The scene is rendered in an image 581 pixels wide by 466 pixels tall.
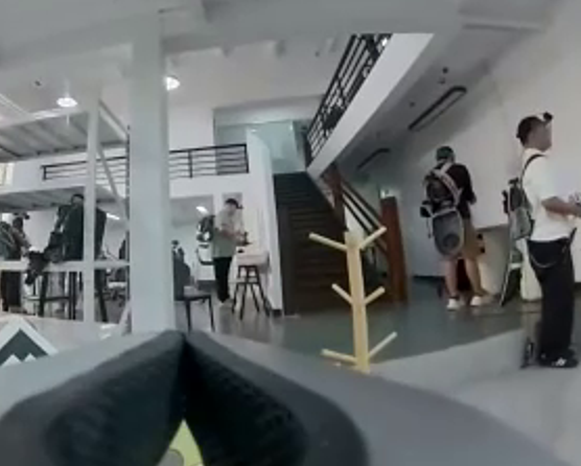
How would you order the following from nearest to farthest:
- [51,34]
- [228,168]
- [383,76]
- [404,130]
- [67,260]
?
1. [67,260]
2. [51,34]
3. [383,76]
4. [404,130]
5. [228,168]

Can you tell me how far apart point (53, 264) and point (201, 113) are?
21.693 ft

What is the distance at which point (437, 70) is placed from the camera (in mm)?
3656

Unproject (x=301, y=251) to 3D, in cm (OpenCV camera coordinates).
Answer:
(17.4, 28.0, 486.0)

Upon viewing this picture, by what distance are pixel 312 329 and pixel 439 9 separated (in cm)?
321.8

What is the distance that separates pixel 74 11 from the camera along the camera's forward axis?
1667mm

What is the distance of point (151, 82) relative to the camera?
1.927 m

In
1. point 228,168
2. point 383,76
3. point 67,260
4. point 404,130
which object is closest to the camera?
point 67,260

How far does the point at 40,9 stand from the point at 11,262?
1.989 meters

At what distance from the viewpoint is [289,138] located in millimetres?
7835

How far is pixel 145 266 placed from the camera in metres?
1.888

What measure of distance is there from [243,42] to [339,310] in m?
3.230

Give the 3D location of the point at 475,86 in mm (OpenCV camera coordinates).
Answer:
(2496, -1746, 3804)

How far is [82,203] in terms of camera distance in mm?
1353

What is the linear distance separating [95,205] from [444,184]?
329.1 centimetres

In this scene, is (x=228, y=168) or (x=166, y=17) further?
(x=228, y=168)

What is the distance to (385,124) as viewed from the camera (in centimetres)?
517.3

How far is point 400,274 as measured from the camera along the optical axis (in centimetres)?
415.2

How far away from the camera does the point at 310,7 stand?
2.185 m

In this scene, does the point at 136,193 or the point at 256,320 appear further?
the point at 256,320

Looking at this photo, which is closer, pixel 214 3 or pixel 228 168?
pixel 214 3

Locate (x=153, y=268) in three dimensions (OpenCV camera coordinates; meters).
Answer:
(-0.854, 0.250, 1.896)

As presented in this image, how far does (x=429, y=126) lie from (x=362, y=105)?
4.114ft
